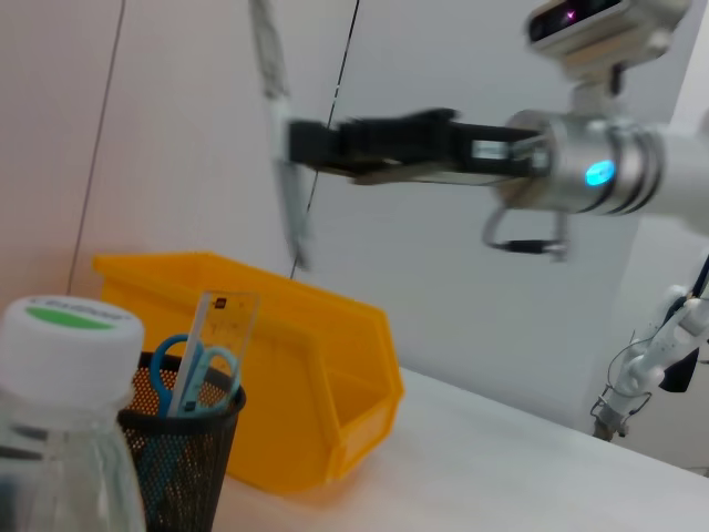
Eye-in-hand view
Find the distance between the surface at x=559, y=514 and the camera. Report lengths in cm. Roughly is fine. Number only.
54
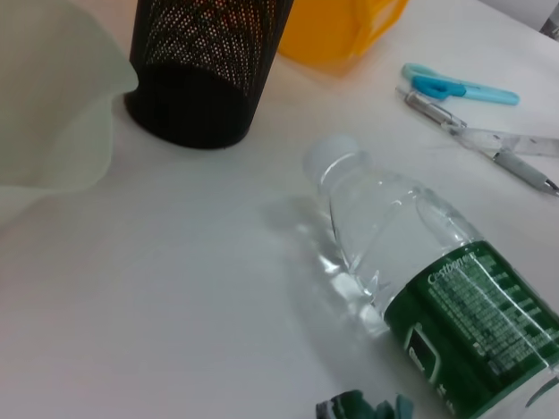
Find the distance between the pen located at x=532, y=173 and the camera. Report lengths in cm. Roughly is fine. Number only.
41
